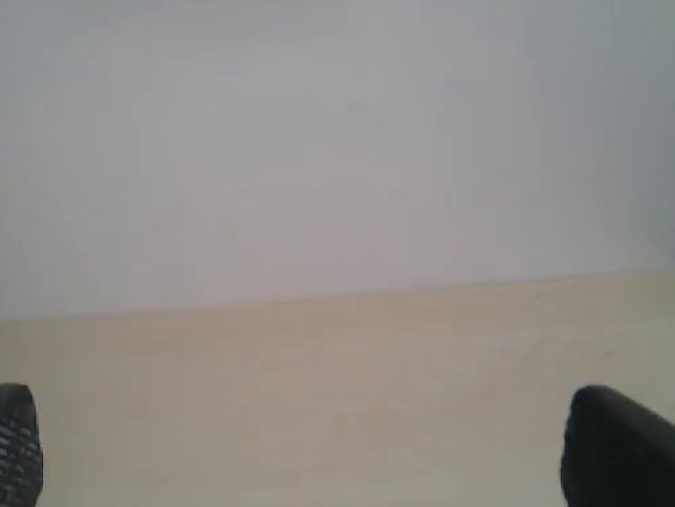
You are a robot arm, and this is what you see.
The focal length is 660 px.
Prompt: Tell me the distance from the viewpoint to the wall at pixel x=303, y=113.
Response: 44cm

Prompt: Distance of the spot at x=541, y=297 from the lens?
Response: 53cm

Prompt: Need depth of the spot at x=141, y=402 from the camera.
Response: 51cm

